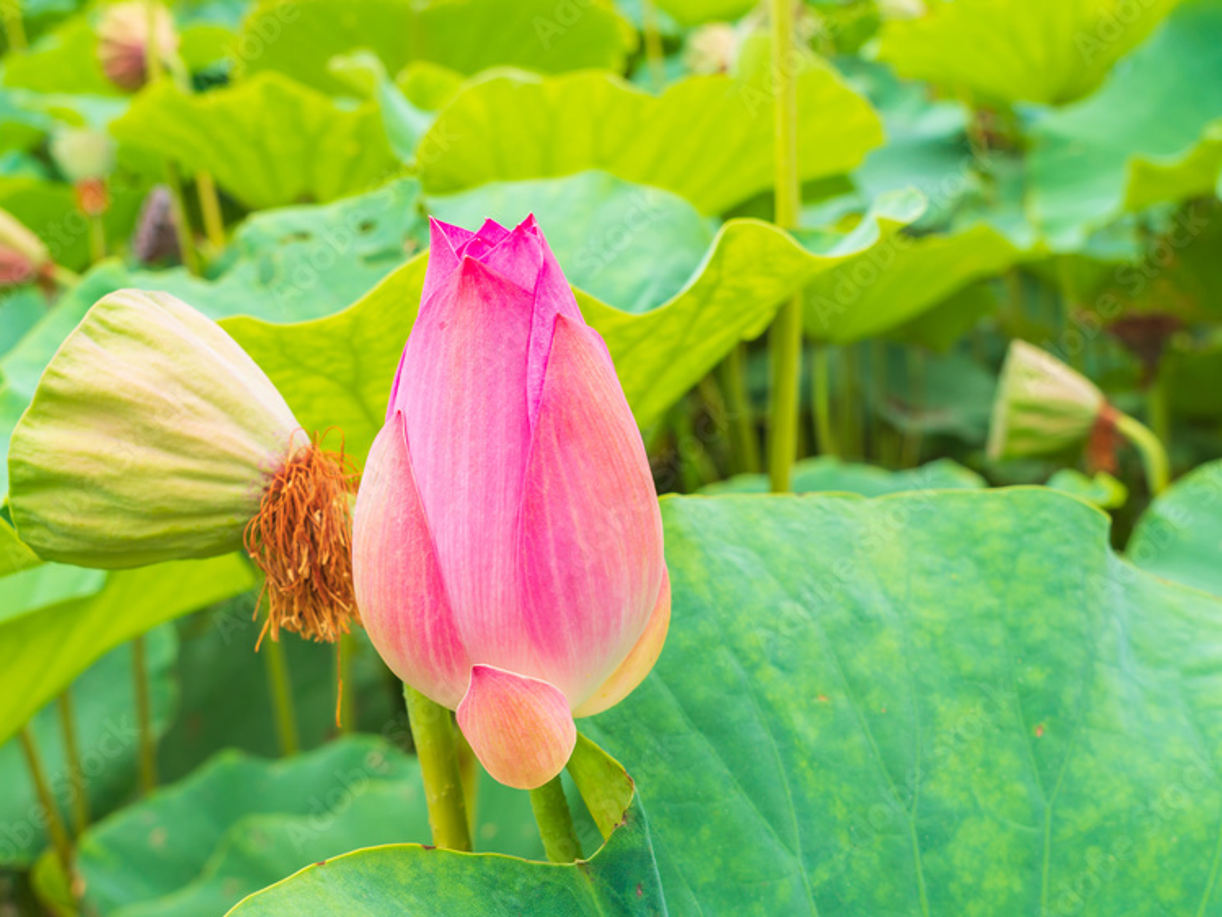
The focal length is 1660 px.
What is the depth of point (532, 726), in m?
0.318
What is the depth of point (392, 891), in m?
0.356
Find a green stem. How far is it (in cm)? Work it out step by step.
Pixel: (439, 769)
Opposite edges: (410, 686), (457, 849)
Size in the image = √((457 - 410)² + (849 - 686)²) = 170 px
Real size ≈ 3.8 cm
Depth = focal length · real size / size in the image = 1660 · 3.8 / 170 = 37.1 cm
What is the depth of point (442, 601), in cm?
31.8
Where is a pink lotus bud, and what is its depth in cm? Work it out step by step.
Pixel: (509, 511)
Opposite edges: (490, 222), (534, 785)
Size in the image = √((534 - 490)² + (785 - 222)²) = 565 px
Real size ≈ 10.8 cm
Depth = focal length · real size / size in the image = 1660 · 10.8 / 565 = 31.7 cm
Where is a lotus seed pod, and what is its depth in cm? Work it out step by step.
Pixel: (180, 462)
Opposite edges: (46, 371), (349, 573)
Size in the image = √((349 - 46)² + (573 - 371)²) = 364 px
Real size ≈ 7.7 cm
Depth = focal length · real size / size in the image = 1660 · 7.7 / 364 = 35.1 cm
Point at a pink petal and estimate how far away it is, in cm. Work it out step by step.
Pixel: (472, 447)
Opposite edges: (462, 261), (485, 660)
Size in the image = √((485 - 462)² + (660 - 261)²) = 400 px
Real size ≈ 7.6 cm
Depth = focal length · real size / size in the image = 1660 · 7.6 / 400 = 31.5 cm
